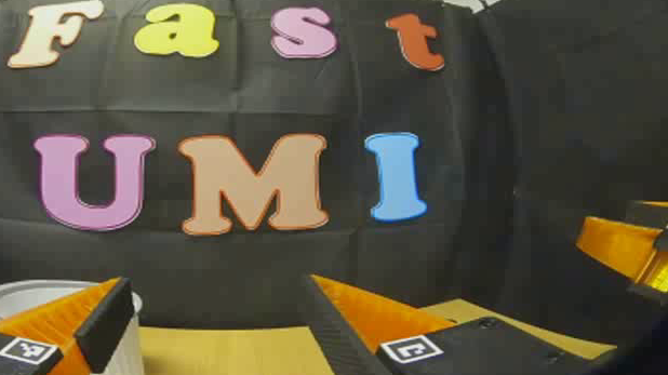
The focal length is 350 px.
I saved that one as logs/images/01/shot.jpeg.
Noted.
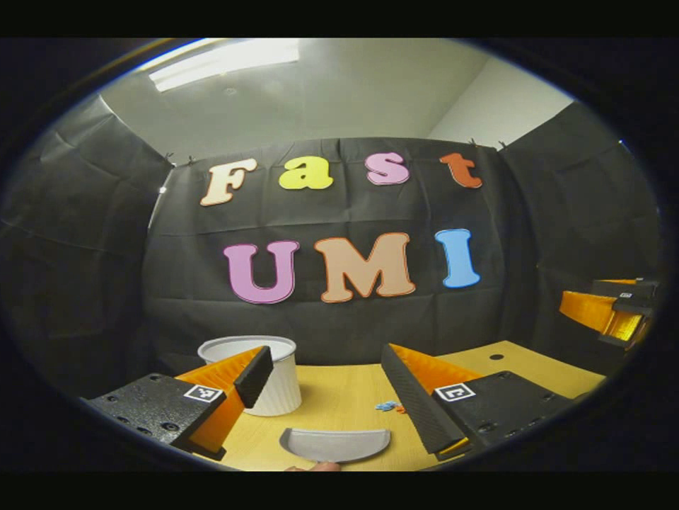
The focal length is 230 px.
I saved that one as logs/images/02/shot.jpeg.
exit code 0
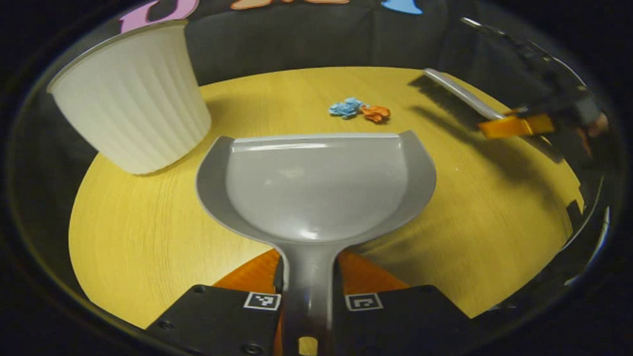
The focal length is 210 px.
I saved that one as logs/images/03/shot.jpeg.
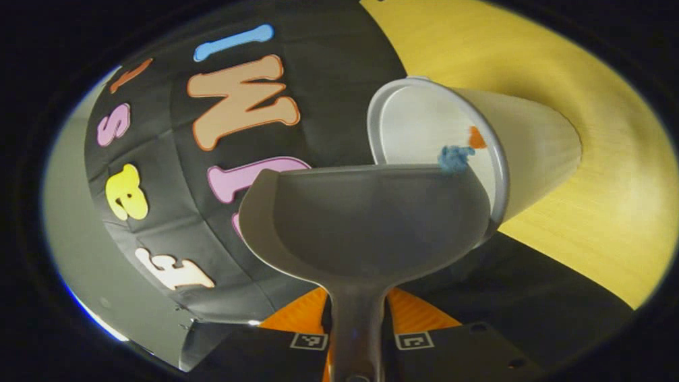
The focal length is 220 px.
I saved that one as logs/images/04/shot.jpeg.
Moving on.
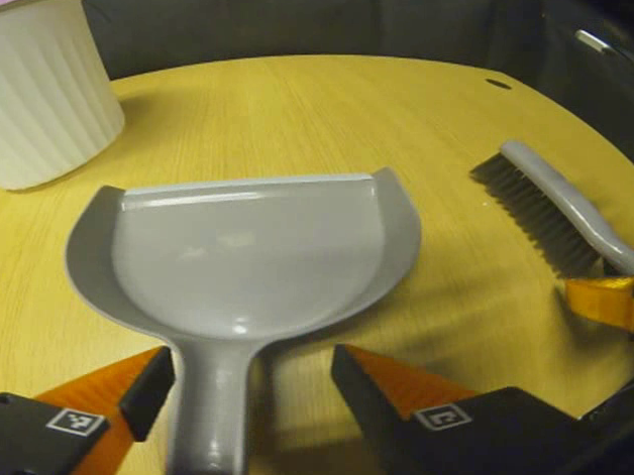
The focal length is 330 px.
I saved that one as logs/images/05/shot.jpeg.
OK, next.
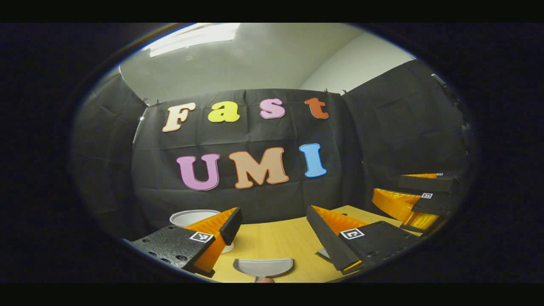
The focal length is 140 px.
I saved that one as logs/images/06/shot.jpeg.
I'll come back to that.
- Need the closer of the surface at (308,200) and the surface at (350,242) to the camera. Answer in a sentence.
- That would be the surface at (350,242).
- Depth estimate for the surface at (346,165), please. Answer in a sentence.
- I'd say 766 mm.
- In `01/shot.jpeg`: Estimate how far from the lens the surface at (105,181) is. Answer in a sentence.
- I'd say 529 mm.
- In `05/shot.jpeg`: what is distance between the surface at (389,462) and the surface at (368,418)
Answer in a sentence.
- I'd say 31 mm.
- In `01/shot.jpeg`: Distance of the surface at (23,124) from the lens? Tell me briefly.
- About 462 mm.
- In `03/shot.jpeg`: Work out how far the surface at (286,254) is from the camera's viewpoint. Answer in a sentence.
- I'd estimate 112 mm.
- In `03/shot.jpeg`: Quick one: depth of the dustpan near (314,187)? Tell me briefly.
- Approximately 162 mm.
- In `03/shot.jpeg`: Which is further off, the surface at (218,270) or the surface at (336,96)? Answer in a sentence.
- The farther one is the surface at (336,96).
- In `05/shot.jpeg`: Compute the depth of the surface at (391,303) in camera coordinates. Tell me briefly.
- About 187 mm from the camera.
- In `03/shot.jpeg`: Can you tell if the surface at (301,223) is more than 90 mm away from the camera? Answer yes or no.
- yes
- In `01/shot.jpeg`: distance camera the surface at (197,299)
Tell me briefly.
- 591 mm.
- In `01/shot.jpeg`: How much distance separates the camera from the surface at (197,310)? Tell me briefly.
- 592 mm.
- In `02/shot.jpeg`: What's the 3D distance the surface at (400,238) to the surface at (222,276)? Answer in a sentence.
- It's about 580 mm.
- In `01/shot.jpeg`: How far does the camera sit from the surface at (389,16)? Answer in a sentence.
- It's 761 mm away.
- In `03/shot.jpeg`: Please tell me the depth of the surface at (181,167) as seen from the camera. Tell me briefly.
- Around 205 mm.
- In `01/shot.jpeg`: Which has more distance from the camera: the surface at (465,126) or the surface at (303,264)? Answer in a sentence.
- I think the surface at (465,126).
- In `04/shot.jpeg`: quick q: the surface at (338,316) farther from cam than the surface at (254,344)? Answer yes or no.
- yes
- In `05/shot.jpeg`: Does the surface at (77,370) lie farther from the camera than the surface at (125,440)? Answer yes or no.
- yes
